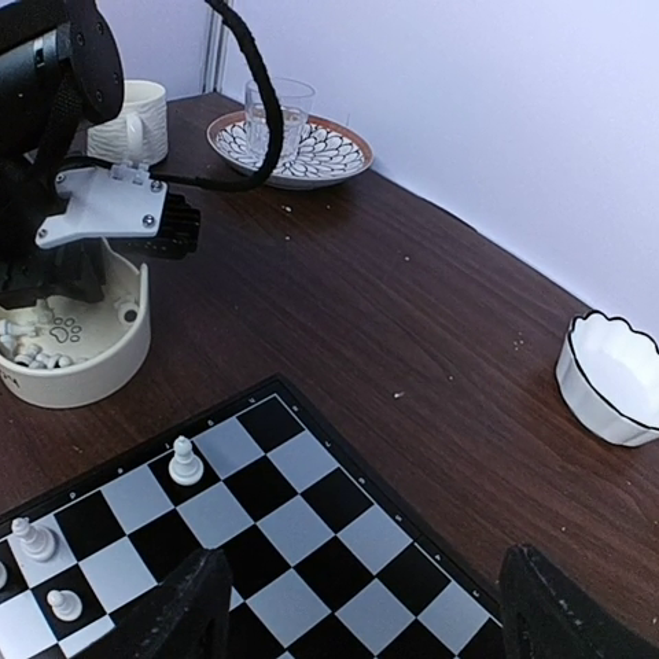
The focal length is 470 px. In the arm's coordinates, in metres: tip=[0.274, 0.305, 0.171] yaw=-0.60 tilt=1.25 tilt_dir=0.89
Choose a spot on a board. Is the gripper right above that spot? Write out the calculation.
Board: at (343, 577)
Going straight down, the gripper lands at: (296, 657)
Gap right in the image ≈ 0.021 m
Gap up in the image ≈ 0.044 m
Image right, in the arm's axes = (cos(yaw), sin(yaw)) = (cos(-0.60), sin(-0.60)) = (0.825, -0.565)
Image up, in the arm's axes = (-sin(yaw), cos(yaw)) = (0.565, 0.825)
Move = gap right * image right + gap up * image up = 0.021 * (0.825, -0.565) + 0.044 * (0.565, 0.825) = (0.042, 0.024) m
Target = tip + move = (0.274, 0.305) + (0.042, 0.024) = (0.316, 0.329) m
Length of the move = sqrt(0.042^2 + 0.024^2) = 0.048 m
Lined up (within 0.02 m)? 0.048 >= 0.02, so no
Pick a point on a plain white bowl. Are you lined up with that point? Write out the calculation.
Plain white bowl: at (621, 387)
Going straight down, the gripper lands at: (296, 657)
Gap right in the image ≈ 0.294 m
Gap up in the image ≈ 0.226 m
Image right, in the arm's axes = (cos(yaw), sin(yaw)) = (cos(-0.60), sin(-0.60)) = (0.825, -0.565)
Image up, in the arm's axes = (-sin(yaw), cos(yaw)) = (0.565, 0.825)
Move = gap right * image right + gap up * image up = 0.294 * (0.825, -0.565) + 0.226 * (0.565, 0.825) = (0.370, 0.020) m
Target = tip + move = (0.274, 0.305) + (0.370, 0.020) = (0.644, 0.325) m
Length of the move = sqrt(0.370^2 + 0.020^2) = 0.371 m
Lined up (within 0.02 m)? 0.371 >= 0.02, so no
